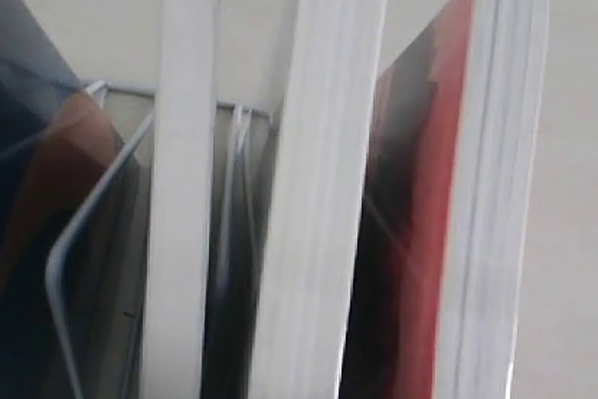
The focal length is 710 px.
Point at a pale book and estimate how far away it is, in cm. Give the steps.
Position in the image: (319, 242)
Edges: (259, 295), (349, 306)
Span in pixels = √((349 - 259)² + (306 - 295)²) = 91 px
Physical span ≈ 1.7 cm
Depth = focal length · physical span / span in pixels = 710 · 1.7 / 91 = 13.3 cm
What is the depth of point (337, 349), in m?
0.13
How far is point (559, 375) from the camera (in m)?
0.36
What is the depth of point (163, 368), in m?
0.13
